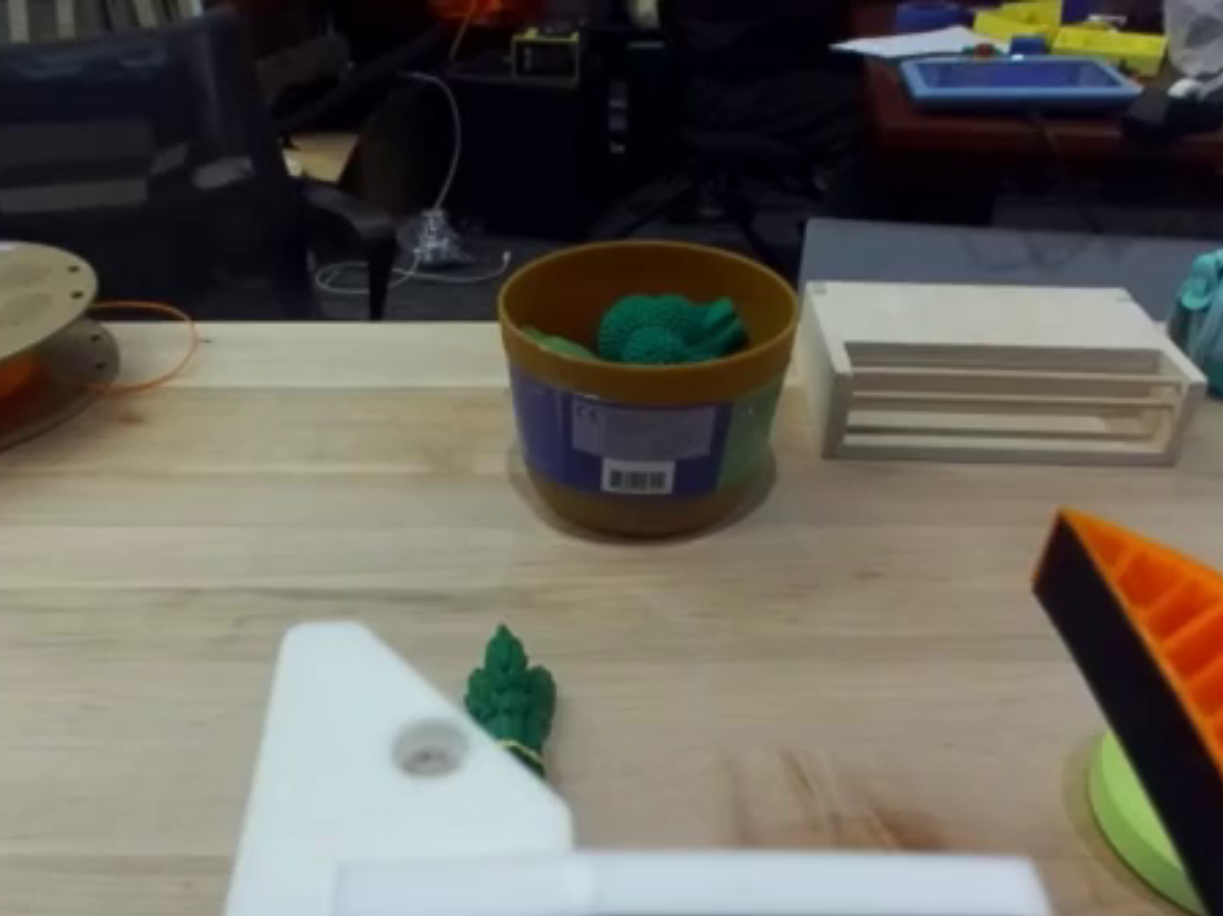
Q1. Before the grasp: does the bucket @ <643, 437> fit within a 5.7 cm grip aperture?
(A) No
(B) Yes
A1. (A)

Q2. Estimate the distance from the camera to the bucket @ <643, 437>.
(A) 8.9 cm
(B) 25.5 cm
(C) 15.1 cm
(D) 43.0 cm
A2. (D)

